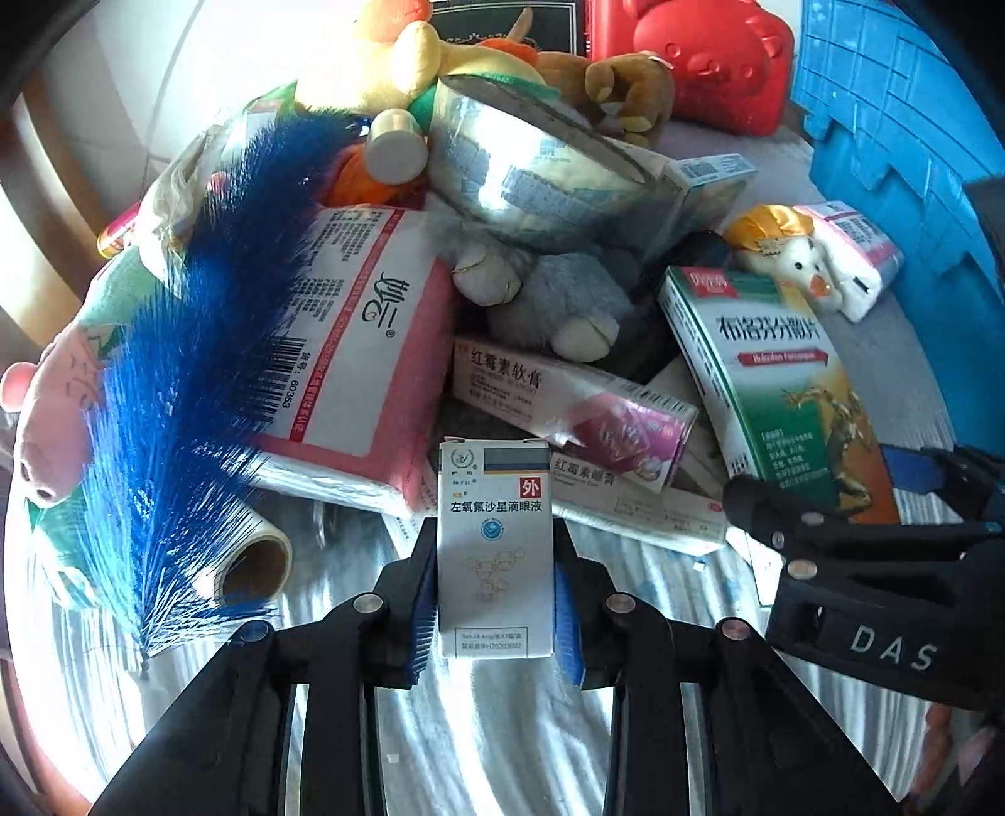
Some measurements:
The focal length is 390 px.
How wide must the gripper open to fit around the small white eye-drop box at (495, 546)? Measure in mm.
30 mm
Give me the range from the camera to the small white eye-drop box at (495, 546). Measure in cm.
9.7 cm
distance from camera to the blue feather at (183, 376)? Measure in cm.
8.6 cm
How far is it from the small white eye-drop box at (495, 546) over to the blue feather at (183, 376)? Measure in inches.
4.1 in
